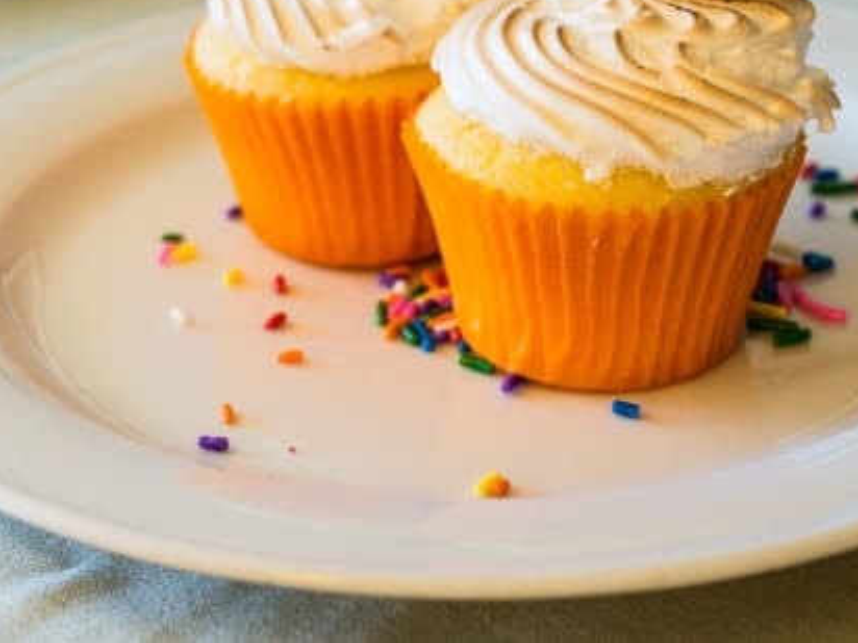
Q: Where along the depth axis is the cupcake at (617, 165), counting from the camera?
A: 44.4 cm
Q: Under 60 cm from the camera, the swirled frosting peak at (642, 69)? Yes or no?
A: yes
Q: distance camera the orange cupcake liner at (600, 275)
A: 45.7 cm
